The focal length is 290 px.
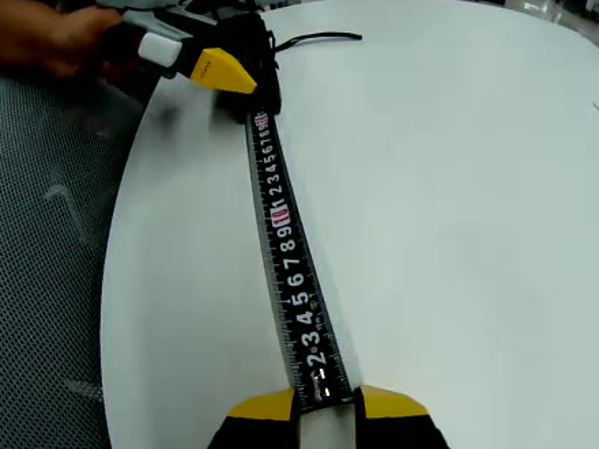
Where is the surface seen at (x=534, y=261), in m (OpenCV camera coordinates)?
(0.143, 0.019, 0.132)

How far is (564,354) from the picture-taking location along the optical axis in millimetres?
99

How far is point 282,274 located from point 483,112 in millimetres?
226

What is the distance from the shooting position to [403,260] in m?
0.150

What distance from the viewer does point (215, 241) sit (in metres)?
0.179

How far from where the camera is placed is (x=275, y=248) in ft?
0.519

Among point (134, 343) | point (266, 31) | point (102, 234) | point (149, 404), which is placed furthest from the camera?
point (102, 234)

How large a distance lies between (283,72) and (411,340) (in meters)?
0.283

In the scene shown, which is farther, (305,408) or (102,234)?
(102,234)

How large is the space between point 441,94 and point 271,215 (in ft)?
0.648

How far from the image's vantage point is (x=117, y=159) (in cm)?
26.4

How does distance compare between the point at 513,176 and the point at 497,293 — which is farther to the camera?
the point at 513,176

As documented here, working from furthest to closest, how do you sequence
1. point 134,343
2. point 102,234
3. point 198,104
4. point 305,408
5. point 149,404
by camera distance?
point 198,104, point 102,234, point 134,343, point 149,404, point 305,408

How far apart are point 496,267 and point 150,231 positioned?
0.233 meters

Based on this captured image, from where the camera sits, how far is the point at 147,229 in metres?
0.197

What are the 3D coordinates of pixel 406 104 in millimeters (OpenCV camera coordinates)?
(90, -107, 223)

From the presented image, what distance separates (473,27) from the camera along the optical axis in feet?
1.105

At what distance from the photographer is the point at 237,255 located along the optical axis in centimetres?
17.0

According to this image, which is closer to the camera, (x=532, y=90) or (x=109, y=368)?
(x=109, y=368)

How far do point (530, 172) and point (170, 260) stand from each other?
270 mm

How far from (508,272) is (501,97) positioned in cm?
20.2

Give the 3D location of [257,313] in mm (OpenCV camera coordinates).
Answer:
(-23, 47, 149)

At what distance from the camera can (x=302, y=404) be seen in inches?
4.03
